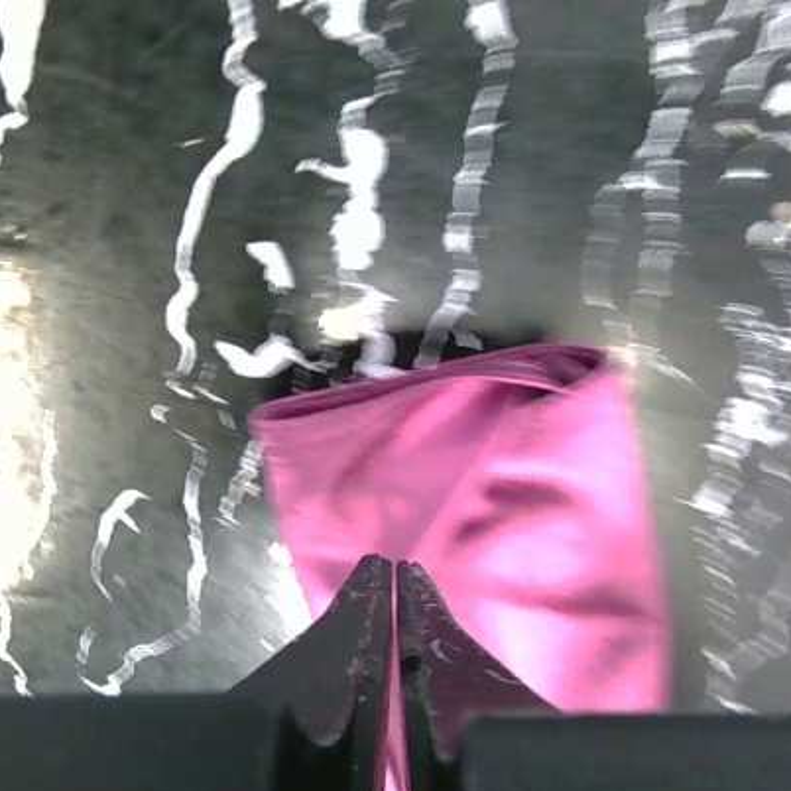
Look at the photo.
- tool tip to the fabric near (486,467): 0.06 m.
